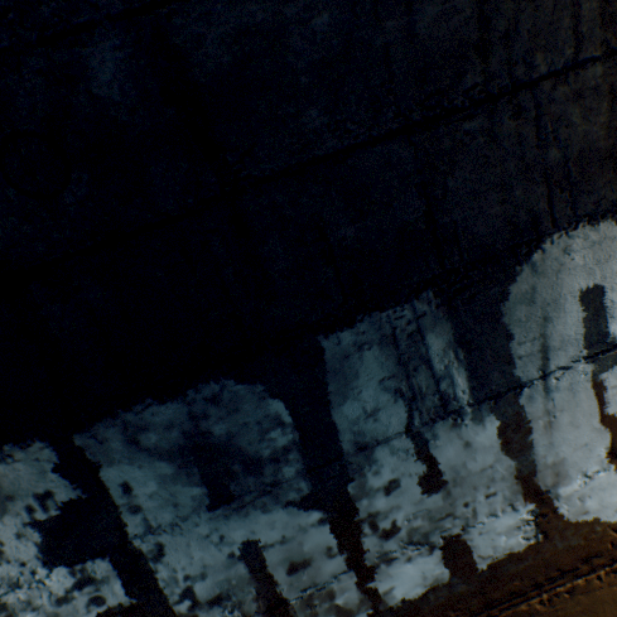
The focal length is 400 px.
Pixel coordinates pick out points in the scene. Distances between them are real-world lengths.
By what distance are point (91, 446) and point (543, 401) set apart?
1100 mm

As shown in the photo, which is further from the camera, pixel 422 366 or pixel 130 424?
pixel 422 366

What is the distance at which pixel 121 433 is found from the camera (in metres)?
0.91

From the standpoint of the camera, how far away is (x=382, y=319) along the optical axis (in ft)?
3.07

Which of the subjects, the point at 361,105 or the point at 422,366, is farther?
the point at 422,366

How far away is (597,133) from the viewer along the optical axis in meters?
0.91

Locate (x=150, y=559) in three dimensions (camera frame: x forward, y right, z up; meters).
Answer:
(0.98, -0.39, -0.61)

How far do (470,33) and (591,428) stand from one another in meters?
1.00

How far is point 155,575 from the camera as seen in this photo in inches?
39.2

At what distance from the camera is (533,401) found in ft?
3.42

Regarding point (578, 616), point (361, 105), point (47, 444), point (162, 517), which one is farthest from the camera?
point (578, 616)

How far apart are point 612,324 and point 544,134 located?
0.51m

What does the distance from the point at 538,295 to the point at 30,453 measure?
1.22 m

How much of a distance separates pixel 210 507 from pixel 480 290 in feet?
2.72

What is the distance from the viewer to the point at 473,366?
100 cm

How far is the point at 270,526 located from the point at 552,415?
2.54 ft

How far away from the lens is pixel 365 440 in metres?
1.00

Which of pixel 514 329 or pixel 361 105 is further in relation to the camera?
pixel 514 329

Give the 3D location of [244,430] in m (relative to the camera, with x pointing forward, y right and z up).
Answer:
(0.95, -0.15, -0.29)

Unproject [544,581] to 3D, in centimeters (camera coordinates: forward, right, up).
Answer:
(118, 68, -78)

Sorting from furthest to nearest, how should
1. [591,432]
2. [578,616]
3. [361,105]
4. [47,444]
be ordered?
[578,616] > [591,432] > [47,444] > [361,105]

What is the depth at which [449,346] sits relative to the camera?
0.97 m

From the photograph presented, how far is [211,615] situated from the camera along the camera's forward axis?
104cm
